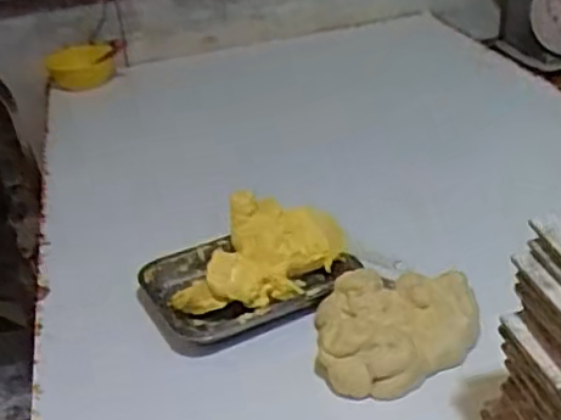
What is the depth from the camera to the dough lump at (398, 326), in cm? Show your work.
Edges: (315, 330), (480, 330)
Real span parallel to the image plane ≈ 19.0 cm
Span in the image = 480 - 315 = 165 px
Focal length ≈ 730 px
Distance = focal length * real span / span in the image = 730 * 19.0 / 165 = 84.1 cm
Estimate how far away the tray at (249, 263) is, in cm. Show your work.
Edges: (167, 340), (326, 212)
Real span parallel to the image plane ≈ 26.6 cm
Span in the image = sqrt((326 - 167)^2 + (340 - 212)^2) = 204 px
Distance = focal length * real span / span in the image = 730 * 26.6 / 204 = 95.2 cm
